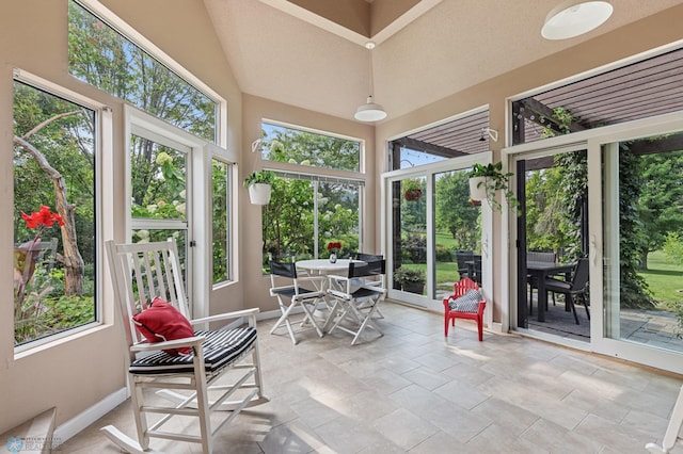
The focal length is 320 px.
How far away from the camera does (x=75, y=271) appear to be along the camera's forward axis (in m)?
2.10

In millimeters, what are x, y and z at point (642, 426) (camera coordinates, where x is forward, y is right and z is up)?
(1963, 1845, -1225)

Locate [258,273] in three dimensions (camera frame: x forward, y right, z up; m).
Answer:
(4.30, -1.11, -0.62)

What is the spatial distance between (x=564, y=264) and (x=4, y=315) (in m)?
4.45

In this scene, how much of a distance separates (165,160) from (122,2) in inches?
49.3

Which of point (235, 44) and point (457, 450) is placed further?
point (235, 44)

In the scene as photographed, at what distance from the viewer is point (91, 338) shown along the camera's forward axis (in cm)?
207

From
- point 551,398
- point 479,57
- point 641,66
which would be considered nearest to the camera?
point 551,398

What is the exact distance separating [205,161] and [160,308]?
203cm

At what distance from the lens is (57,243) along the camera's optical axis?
1987mm

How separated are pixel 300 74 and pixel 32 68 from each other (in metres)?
2.95

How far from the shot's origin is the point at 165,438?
5.52 ft

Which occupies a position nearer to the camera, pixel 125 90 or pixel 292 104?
pixel 125 90

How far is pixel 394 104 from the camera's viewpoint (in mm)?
4867

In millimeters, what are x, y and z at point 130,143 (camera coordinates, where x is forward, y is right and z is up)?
(2557, -1680, 668)

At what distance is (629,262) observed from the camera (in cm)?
292

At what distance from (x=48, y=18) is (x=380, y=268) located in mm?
3214

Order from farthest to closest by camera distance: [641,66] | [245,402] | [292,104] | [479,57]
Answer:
[292,104], [479,57], [641,66], [245,402]

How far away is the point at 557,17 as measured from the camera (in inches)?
80.2

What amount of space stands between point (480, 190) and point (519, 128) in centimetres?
84

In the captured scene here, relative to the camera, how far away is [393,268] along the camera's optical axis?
5.32m

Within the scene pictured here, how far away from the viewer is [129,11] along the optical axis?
240 cm
